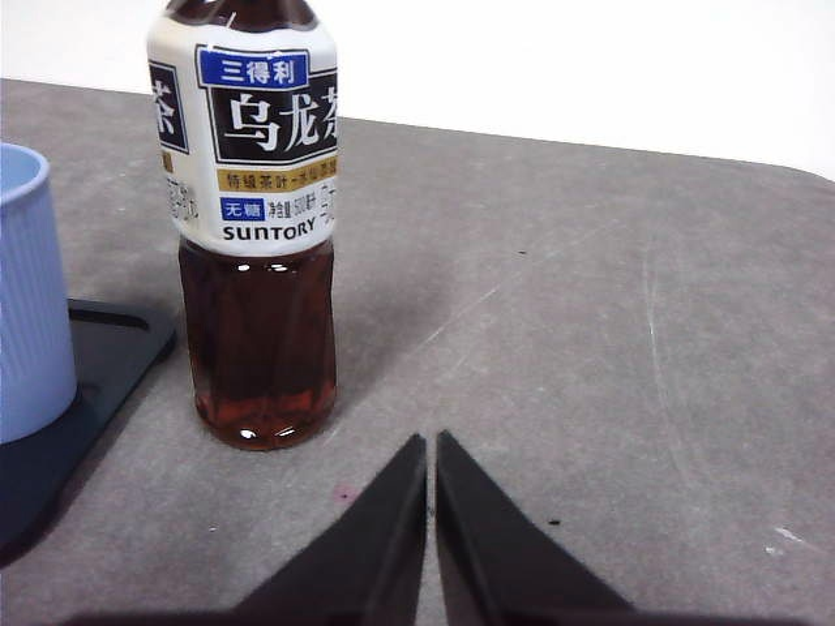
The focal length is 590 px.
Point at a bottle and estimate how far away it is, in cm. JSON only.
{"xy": [242, 68], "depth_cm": 16.9}
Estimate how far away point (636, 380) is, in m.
0.33
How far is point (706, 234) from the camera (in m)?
0.51
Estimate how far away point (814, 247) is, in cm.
50.8
